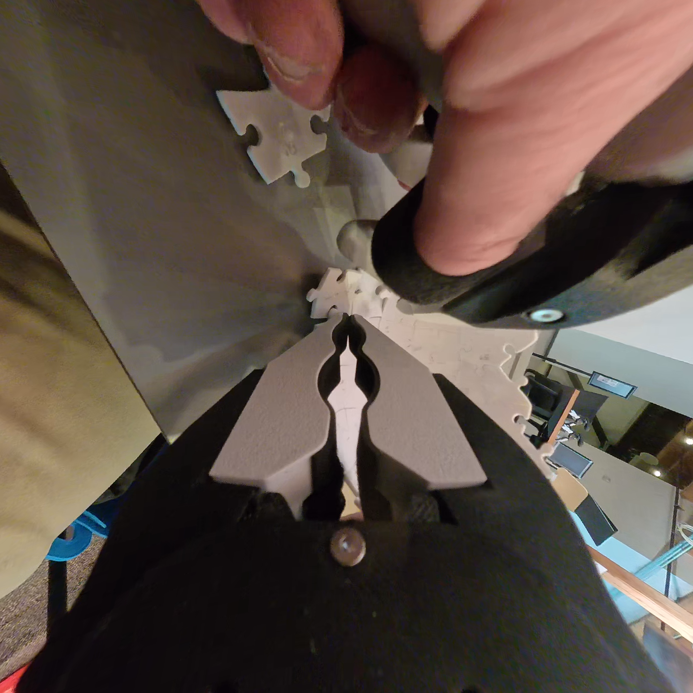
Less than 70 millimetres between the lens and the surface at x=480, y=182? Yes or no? yes
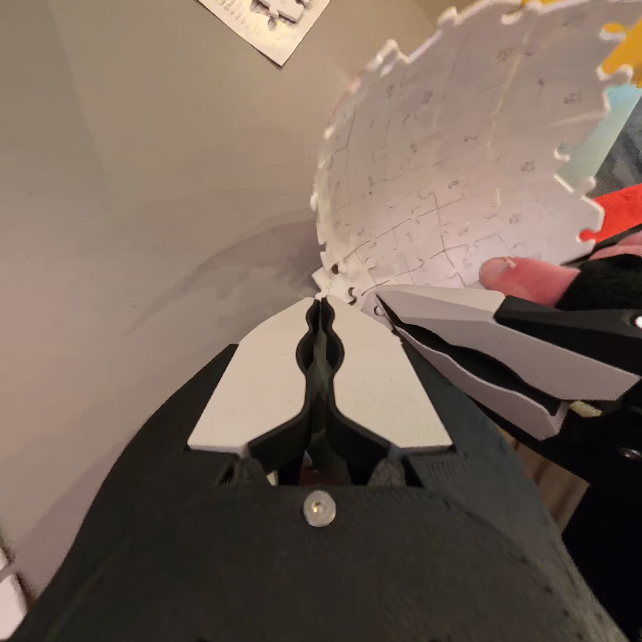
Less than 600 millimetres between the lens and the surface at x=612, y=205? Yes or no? no
